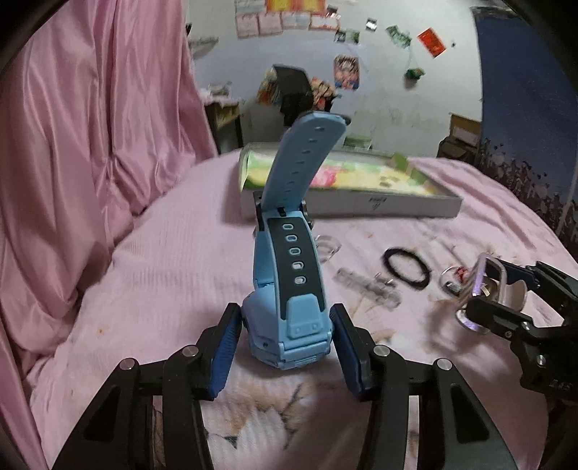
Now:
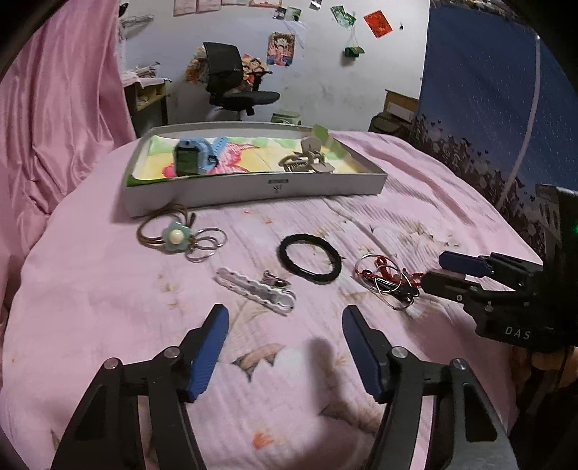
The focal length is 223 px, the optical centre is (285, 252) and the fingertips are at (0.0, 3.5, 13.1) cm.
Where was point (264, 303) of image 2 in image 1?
[377, 299]
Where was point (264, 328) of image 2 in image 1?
[380, 316]
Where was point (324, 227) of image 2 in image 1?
[416, 243]
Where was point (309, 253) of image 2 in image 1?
[405, 264]
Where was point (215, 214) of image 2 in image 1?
[326, 226]
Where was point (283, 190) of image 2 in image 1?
[380, 209]
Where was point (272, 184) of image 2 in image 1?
[372, 203]
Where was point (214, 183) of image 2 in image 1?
[326, 196]
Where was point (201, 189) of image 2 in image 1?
[315, 201]
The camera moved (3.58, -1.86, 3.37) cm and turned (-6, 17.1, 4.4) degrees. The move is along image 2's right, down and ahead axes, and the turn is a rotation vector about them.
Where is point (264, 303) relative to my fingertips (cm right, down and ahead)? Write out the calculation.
Match in image 1: (377, 299)
Lens distortion: too large to triangulate
Estimated depth ≈ 14.1 cm
Right of the camera = (x - centre x) × depth / focal length = (264 - 285) × 14.1 / 223 = -1.3 cm
Down from the camera = (y - centre y) × depth / focal length = (303 - 252) × 14.1 / 223 = 3.2 cm
From the fingertips = (right, down, depth) - fingertips = (-1.3, 3.2, 14.1) - (0.0, 3.5, 13.1) = (-1.3, -0.3, 1.0) cm
Between the fingers? maybe
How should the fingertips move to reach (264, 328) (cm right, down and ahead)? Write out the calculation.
Match in image 1: (380, 316)
Lens distortion: too large to triangulate
Estimated depth ≈ 12.6 cm
Right of the camera ≈ -1.2 cm
Down from the camera ≈ 4.5 cm
From the fingertips = (right, down, depth) - fingertips = (-1.2, 4.5, 12.6) - (0.0, 3.5, 13.1) = (-1.2, 1.0, -0.5) cm
Between the fingers? yes
